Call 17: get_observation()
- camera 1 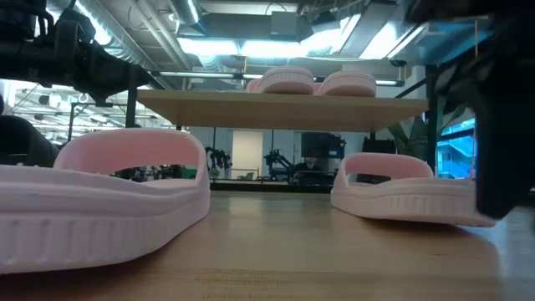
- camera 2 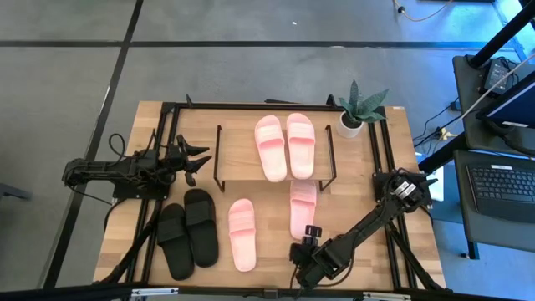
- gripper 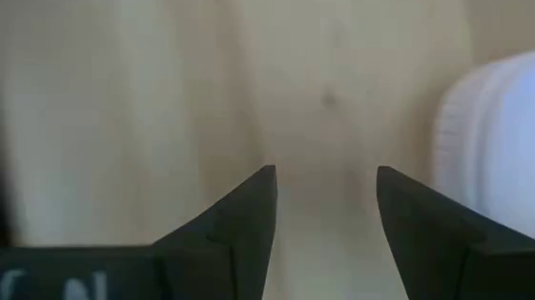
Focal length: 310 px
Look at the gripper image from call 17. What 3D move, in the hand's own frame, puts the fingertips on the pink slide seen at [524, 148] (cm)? 7.4 to the right, 0.7 up and 1.3 forward
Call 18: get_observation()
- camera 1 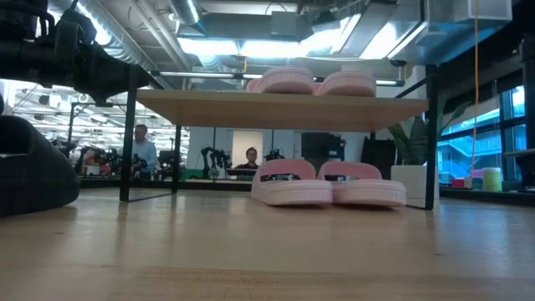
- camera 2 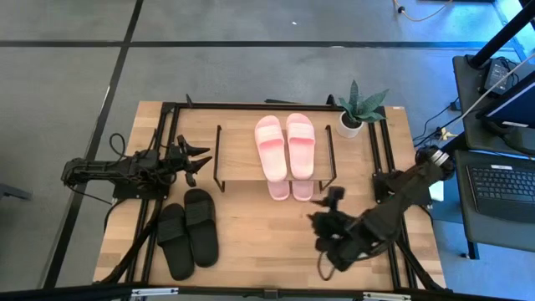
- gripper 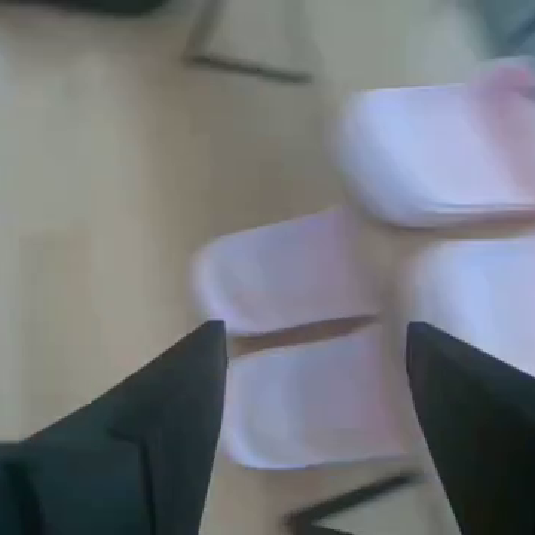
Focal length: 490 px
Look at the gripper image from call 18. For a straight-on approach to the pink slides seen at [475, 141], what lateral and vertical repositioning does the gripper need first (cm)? 10.4 to the right and 2.5 up
